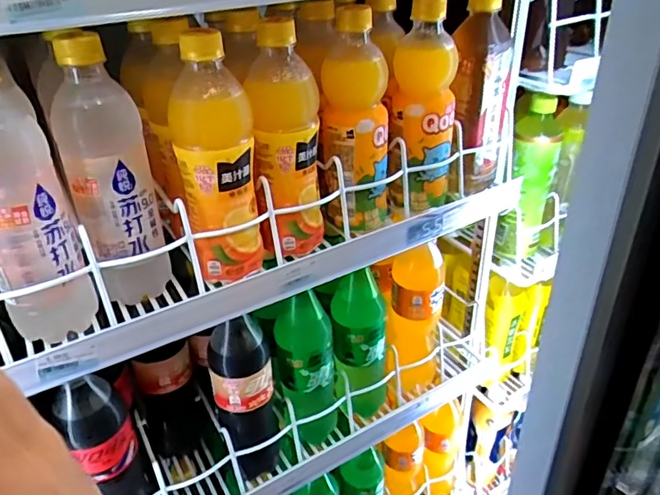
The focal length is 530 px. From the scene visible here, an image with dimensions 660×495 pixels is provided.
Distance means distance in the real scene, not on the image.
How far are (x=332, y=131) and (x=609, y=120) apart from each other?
24.0 cm

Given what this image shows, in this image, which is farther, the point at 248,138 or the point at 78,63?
the point at 248,138

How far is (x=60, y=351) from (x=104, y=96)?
0.186 meters

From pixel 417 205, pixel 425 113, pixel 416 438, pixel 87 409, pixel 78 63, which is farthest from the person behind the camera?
pixel 416 438

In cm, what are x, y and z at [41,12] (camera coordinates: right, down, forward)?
(-15.8, -12.9, 28.9)

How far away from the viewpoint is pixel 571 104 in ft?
2.119

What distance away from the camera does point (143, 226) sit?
41.8 cm

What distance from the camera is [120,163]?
0.385 meters

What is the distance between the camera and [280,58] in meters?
0.419

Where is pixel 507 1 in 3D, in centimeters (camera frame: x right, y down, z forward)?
(18.3, -25.3, 54.4)

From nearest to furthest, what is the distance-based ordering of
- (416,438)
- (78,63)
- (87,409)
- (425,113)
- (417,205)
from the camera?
(78,63)
(87,409)
(425,113)
(417,205)
(416,438)

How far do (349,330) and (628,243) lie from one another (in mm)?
288

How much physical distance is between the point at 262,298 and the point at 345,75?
211 mm

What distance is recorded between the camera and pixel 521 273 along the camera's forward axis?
71.8 centimetres

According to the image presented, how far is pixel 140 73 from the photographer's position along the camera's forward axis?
452 mm

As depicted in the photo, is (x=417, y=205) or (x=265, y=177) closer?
(x=265, y=177)

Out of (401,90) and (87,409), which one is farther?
(401,90)

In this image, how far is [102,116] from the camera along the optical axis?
15.02 inches

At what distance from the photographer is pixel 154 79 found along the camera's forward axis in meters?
0.439

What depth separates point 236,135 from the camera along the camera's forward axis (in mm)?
399

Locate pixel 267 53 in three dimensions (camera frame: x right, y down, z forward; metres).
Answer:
(-0.050, -0.155, 0.420)

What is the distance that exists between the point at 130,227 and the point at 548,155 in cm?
49.9

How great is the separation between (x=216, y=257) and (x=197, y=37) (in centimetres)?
17.6
